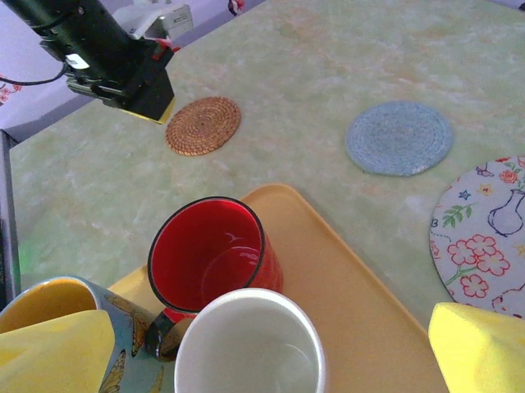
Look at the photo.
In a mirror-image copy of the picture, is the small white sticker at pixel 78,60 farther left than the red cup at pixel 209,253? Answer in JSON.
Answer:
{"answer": "no"}
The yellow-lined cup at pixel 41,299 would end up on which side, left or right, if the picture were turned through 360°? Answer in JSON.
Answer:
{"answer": "left"}
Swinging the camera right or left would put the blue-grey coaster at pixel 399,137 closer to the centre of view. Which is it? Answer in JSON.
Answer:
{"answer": "right"}
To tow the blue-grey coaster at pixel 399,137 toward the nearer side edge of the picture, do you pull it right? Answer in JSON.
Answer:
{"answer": "yes"}
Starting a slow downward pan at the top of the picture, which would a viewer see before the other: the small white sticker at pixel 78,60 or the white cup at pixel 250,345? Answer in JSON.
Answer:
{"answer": "the small white sticker"}
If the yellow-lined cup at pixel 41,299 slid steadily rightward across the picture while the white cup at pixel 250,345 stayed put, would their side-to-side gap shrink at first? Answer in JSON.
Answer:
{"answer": "yes"}
